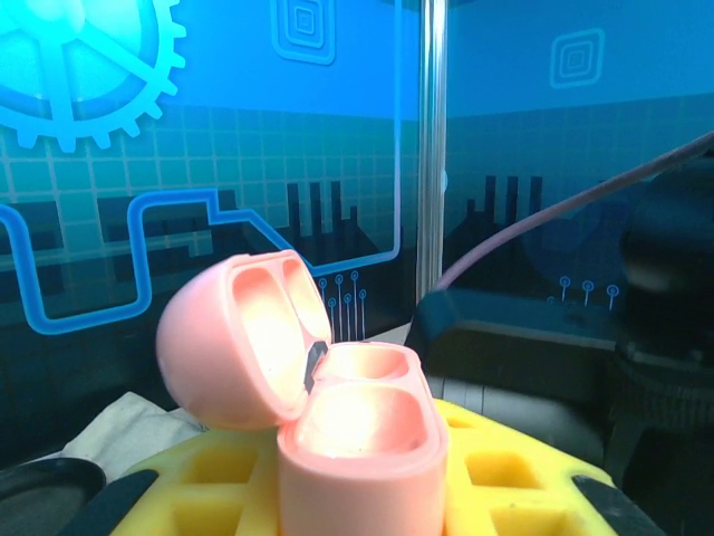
(1) closer one? the salmon-pink charging case at (363, 447) / the spot at (635, 351)
Solution: the salmon-pink charging case at (363, 447)
(2) Which object has the greater depth, the spot at (245, 209) or the spot at (544, 405)?
Solution: the spot at (245, 209)
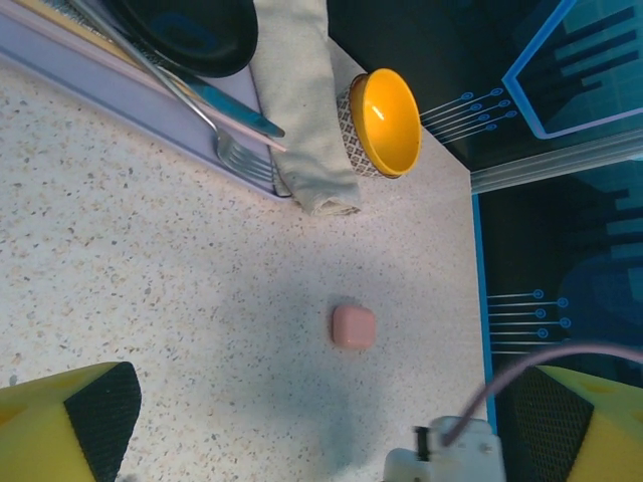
(3) closer one? the yellow bowl at (387, 121) / the folded napkin at (301, 100)
Solution: the folded napkin
(4) Which object has the greater depth, the spot at (400, 31) or the salmon-pink case at (353, 326)?
Solution: the spot at (400, 31)
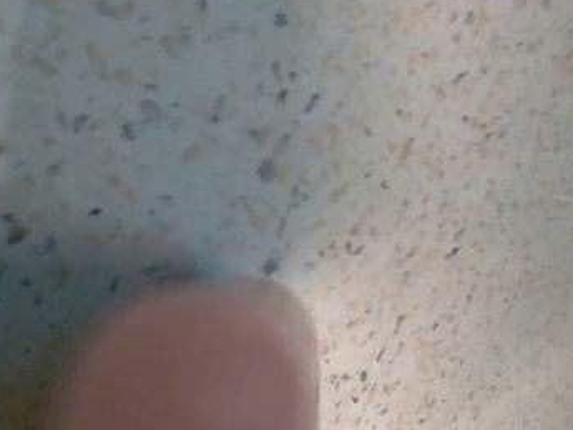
(5) closer one? the spot at (241, 215) / the spot at (354, 346)
Solution: the spot at (241, 215)
